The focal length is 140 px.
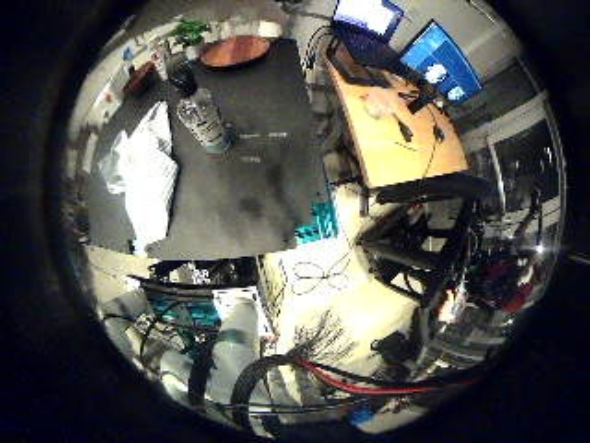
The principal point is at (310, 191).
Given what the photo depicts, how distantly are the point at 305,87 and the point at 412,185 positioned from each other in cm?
62.9

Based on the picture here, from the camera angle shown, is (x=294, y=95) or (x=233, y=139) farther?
(x=294, y=95)

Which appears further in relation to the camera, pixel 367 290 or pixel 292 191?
pixel 367 290

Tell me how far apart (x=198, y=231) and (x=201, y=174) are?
0.423ft

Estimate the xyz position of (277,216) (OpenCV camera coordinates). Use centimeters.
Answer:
(-7.9, 6.6, 29.3)

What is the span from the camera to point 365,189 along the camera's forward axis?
1253 mm

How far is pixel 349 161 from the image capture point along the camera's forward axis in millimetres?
1285

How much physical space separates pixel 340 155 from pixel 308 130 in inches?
37.64

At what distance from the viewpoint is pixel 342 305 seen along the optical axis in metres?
1.035

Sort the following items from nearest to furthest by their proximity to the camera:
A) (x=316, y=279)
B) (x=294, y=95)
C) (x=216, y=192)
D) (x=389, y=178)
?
(x=216, y=192)
(x=294, y=95)
(x=389, y=178)
(x=316, y=279)

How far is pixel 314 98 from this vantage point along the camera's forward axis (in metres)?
1.032

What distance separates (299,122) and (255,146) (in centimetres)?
13.6

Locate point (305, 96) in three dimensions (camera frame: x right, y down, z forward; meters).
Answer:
(-0.027, -0.277, 0.382)

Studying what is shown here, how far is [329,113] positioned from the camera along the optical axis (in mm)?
1252

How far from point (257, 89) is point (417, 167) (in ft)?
2.126

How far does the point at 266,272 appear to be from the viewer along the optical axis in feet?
3.126

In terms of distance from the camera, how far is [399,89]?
60.9 cm

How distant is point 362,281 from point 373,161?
4.119 feet

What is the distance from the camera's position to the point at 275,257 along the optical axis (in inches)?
39.46

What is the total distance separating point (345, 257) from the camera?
1.143m

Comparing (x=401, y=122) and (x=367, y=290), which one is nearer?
(x=401, y=122)

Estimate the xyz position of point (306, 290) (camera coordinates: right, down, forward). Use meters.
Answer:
(-0.057, 0.879, 1.000)

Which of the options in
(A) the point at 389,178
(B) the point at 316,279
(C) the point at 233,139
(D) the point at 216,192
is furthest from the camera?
(B) the point at 316,279
